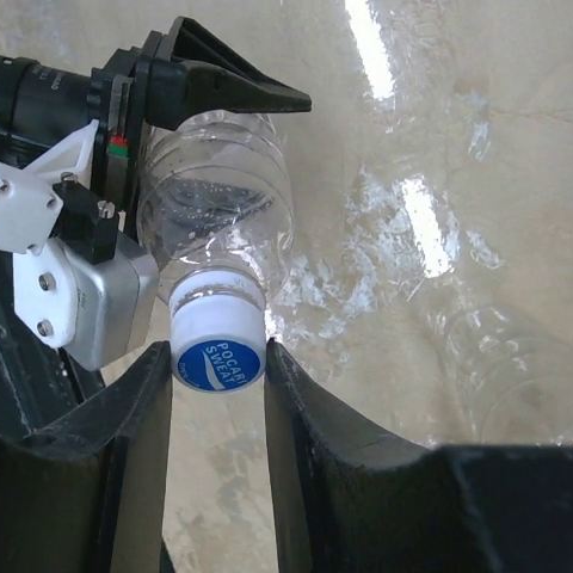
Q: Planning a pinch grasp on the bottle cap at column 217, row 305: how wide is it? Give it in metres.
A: Around 0.027 metres across.
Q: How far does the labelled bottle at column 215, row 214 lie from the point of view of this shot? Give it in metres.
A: I'd say 0.182 metres.
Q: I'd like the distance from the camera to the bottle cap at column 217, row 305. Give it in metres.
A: I'd estimate 0.133 metres.
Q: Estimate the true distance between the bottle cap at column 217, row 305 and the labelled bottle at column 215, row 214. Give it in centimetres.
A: I get 6.0 centimetres.
